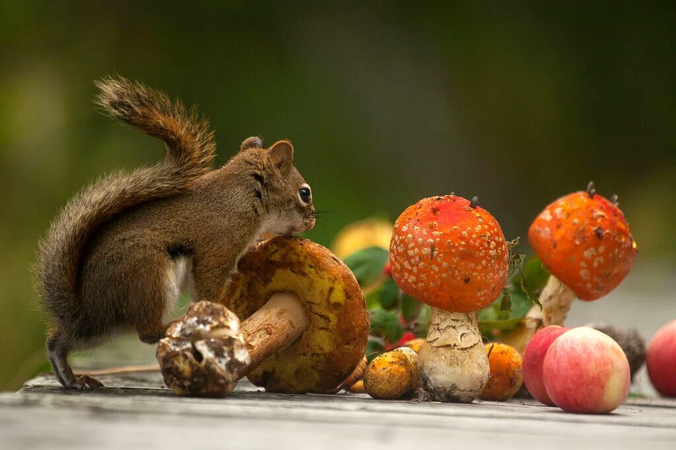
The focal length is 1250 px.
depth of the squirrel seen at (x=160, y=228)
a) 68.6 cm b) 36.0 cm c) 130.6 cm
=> a
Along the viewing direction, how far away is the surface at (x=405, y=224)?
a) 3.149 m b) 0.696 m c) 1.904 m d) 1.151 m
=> b
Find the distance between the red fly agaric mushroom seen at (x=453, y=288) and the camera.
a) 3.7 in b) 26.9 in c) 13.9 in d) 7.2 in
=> b
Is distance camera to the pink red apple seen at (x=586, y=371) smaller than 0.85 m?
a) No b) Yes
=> b
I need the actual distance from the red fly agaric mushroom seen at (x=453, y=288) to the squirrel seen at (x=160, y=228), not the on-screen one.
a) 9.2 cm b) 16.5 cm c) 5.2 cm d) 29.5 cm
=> b
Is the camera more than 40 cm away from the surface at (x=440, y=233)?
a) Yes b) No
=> a
